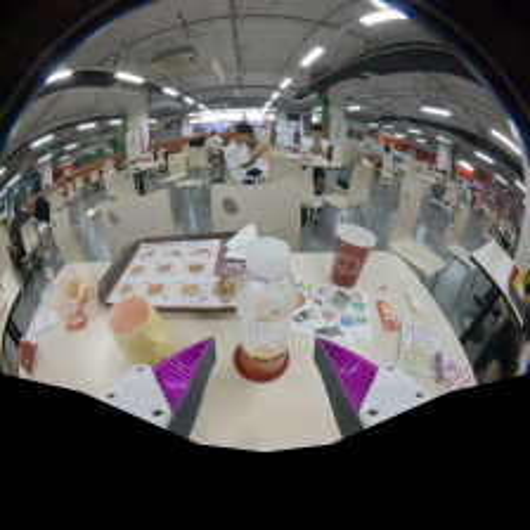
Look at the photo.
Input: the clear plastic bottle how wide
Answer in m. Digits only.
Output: 0.056
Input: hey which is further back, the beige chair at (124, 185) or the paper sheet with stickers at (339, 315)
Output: beige chair
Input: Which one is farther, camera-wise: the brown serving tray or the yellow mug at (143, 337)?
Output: brown serving tray
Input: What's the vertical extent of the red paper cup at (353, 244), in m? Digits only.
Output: 0.117
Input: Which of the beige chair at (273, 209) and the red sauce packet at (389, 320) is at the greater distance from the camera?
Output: beige chair
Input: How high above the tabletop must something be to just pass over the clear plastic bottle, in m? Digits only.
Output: 0.207
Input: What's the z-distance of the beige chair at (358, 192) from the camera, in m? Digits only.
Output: 1.722
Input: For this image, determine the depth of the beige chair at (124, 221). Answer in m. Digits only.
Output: 0.688
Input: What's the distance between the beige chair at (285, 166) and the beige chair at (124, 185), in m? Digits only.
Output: 1.664
